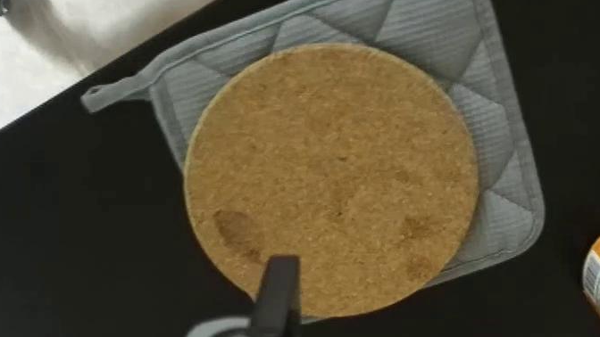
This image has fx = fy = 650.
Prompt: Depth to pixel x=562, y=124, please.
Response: Roughly 403 mm

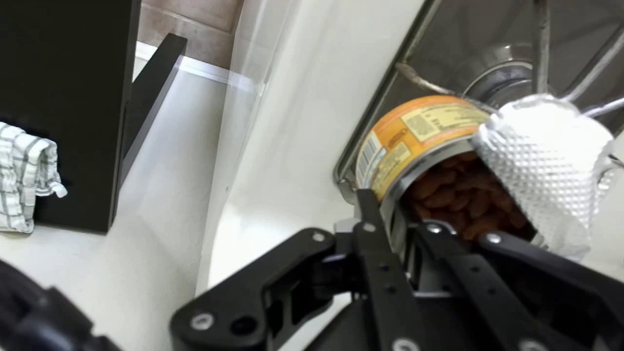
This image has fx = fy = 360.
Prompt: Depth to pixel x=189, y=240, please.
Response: Roughly 557 mm

